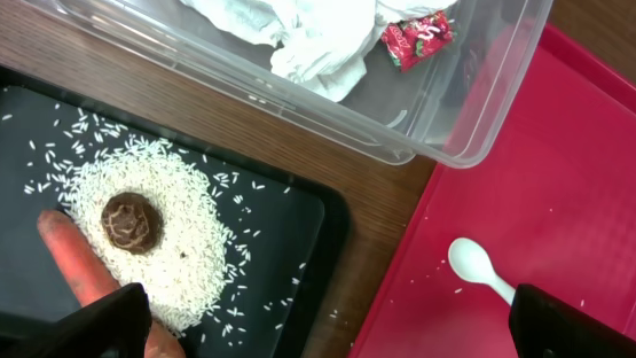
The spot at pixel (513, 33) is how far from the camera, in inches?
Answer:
9.1 inches
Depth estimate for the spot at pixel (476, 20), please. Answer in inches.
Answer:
12.0 inches
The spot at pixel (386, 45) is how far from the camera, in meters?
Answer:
0.296 meters
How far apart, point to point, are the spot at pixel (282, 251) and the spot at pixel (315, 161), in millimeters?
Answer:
78 millimeters
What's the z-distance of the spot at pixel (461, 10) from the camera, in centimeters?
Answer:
30.9 centimeters
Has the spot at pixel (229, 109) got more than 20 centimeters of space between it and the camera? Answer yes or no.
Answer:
yes
